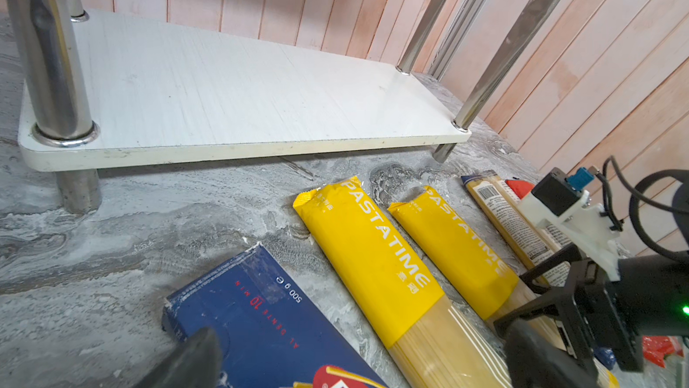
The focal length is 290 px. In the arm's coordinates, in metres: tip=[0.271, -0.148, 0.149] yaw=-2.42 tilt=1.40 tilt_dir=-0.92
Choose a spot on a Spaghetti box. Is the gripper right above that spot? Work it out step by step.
Spaghetti box: pixel (296, 377)
Going straight down, the gripper lands: below the picture
Gap right in the picture ≈ 0.000 m
Gap up in the picture ≈ 0.024 m
Picture right, in the arm's axes = (cos(yaw), sin(yaw)) = (cos(-2.42), sin(-2.42)) = (-0.751, -0.661)
Picture up, in the arm's axes = (-sin(yaw), cos(yaw)) = (0.661, -0.751)
Move = gap right × picture right + gap up × picture up = 0.000 × (-0.751, -0.661) + 0.024 × (0.661, -0.751) = (0.016, -0.018) m
New position = tip + move = (0.271, -0.148) + (0.016, -0.018) = (0.287, -0.166) m
Length of the move = √(0.016² + (-0.018)²) = 0.024 m
Lined up (within 0.02 m)? 0.024 ≥ 0.02, so no
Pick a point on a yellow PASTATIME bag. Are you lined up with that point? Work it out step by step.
Yellow PASTATIME bag: pixel (389, 280)
Going straight down, the gripper lands: below the picture
Gap right in the picture ≈ 0.072 m
Gap up in the picture ≈ 0.108 m
Picture right, in the arm's axes = (cos(yaw), sin(yaw)) = (cos(-2.42), sin(-2.42)) = (-0.751, -0.661)
Picture up, in the arm's axes = (-sin(yaw), cos(yaw)) = (0.661, -0.751)
Move = gap right × picture right + gap up × picture up = 0.072 × (-0.751, -0.661) + 0.108 × (0.661, -0.751) = (0.017, -0.129) m
New position = tip + move = (0.271, -0.148) + (0.017, -0.129) = (0.288, -0.277) m
Length of the move = √(0.017² + (-0.129)²) = 0.130 m
Lined up (within 0.02 m)? 0.130 ≥ 0.02, so no
